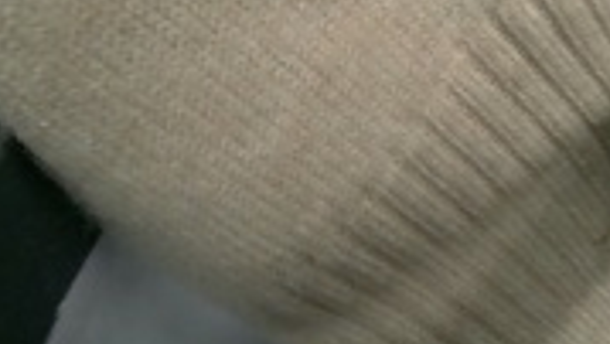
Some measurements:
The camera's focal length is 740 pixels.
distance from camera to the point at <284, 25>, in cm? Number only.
8.6
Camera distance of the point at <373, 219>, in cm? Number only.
9.8
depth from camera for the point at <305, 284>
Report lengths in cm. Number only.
10.0
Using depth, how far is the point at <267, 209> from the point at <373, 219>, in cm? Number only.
1.5
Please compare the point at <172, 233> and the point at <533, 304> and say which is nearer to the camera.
point at <172, 233>
